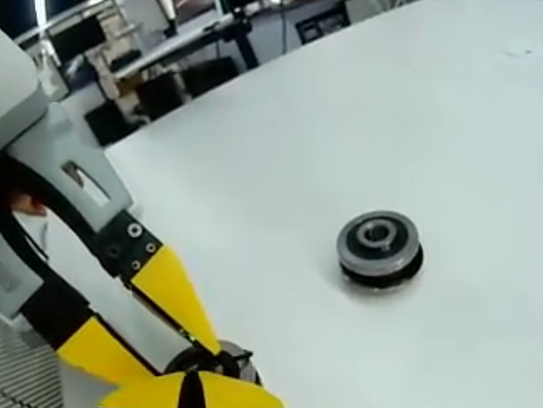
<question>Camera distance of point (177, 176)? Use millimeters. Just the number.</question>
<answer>349</answer>
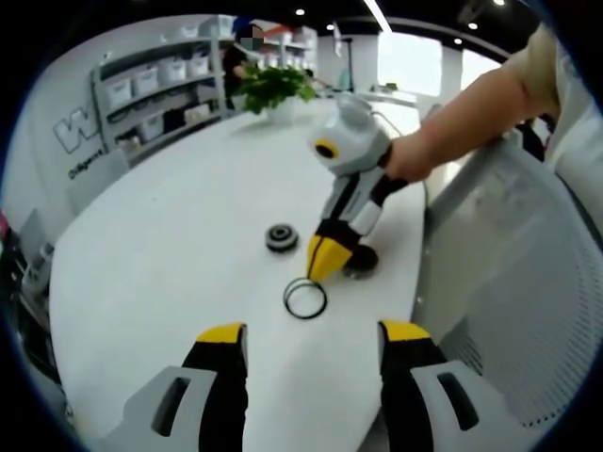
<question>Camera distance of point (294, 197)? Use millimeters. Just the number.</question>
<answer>355</answer>
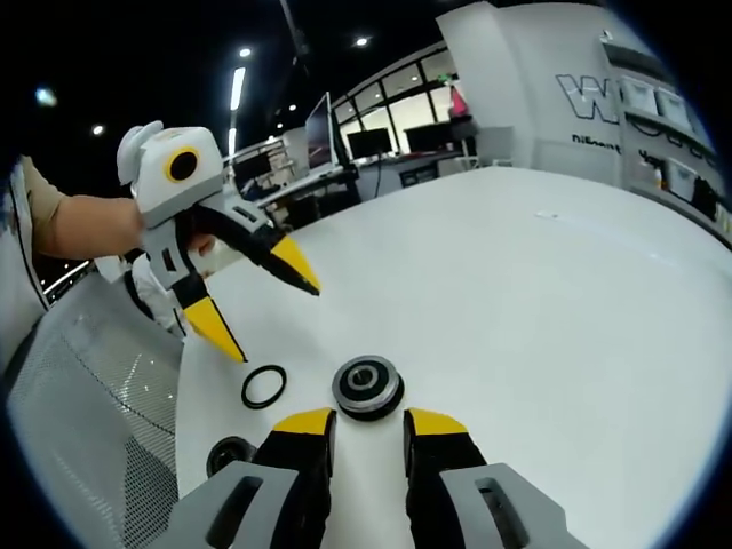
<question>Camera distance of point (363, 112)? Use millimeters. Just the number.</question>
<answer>3493</answer>
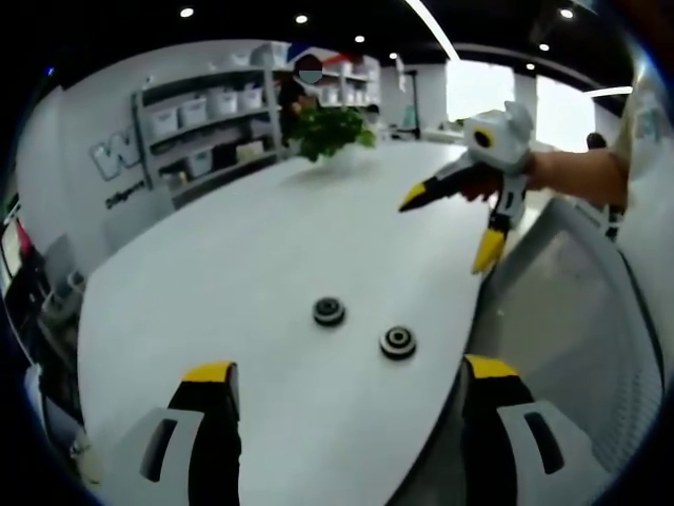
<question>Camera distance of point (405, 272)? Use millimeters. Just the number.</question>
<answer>361</answer>
